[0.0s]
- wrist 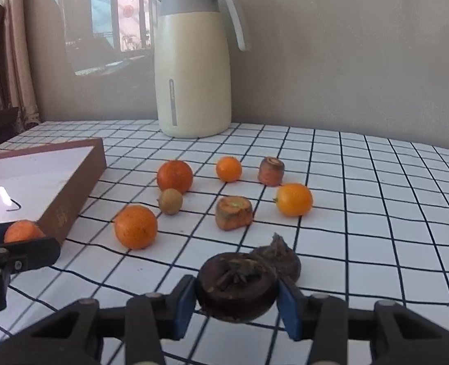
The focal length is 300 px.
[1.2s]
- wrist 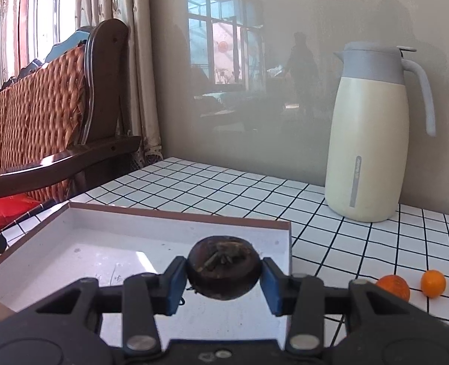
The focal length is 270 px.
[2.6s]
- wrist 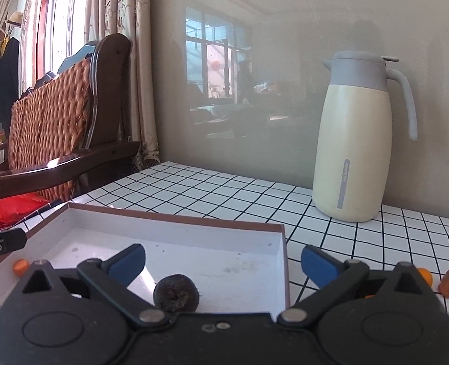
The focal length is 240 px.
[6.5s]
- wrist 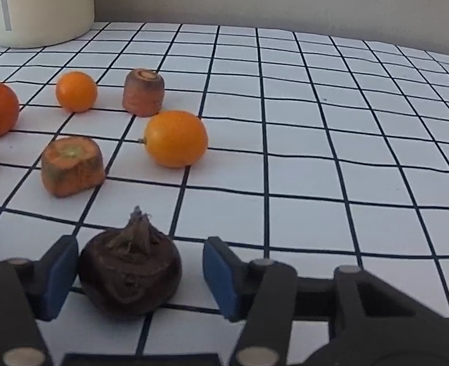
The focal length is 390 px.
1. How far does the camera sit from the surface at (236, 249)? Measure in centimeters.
19.1 cm
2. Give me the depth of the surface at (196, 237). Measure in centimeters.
19.5 cm
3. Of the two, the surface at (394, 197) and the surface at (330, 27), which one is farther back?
The surface at (330, 27)
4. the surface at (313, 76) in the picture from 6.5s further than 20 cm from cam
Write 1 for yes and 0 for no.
1
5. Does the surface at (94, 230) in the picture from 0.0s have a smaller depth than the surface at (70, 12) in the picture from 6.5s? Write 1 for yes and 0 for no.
1
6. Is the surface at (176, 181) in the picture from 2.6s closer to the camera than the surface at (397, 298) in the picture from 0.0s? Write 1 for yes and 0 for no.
0
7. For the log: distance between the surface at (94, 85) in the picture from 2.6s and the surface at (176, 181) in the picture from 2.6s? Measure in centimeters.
37.0 cm
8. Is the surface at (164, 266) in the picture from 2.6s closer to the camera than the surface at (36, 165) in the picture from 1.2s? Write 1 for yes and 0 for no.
1
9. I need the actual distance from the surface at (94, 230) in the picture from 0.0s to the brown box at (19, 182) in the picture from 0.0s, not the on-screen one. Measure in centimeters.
22.1 cm
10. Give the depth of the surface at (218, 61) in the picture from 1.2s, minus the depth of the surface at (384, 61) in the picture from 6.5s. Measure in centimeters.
19.5 cm
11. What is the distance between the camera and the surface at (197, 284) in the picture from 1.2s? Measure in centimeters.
12.5 cm
